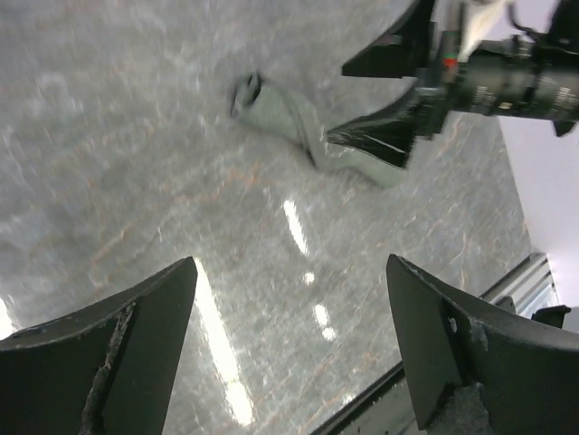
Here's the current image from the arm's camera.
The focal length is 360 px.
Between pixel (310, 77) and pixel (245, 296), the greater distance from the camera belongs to pixel (310, 77).
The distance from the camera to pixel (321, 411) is 0.419m.
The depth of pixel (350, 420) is 0.440m.
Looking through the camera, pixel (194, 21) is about 0.385m away.
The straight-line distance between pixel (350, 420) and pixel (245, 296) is 0.216m.
